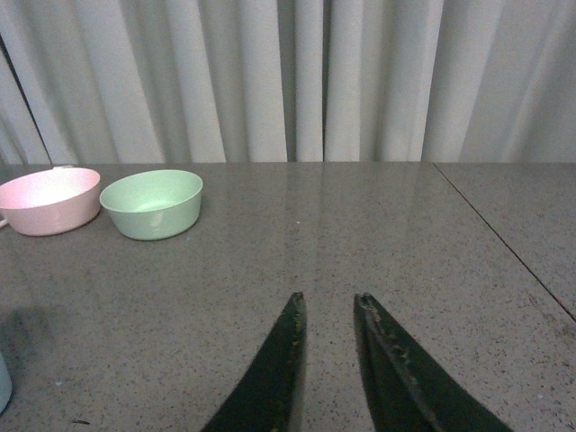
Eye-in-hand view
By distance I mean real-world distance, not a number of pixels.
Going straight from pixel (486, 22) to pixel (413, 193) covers 27.4 cm.
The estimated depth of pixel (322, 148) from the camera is 64.4 cm.
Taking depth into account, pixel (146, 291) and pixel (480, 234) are 37.7 cm apart.
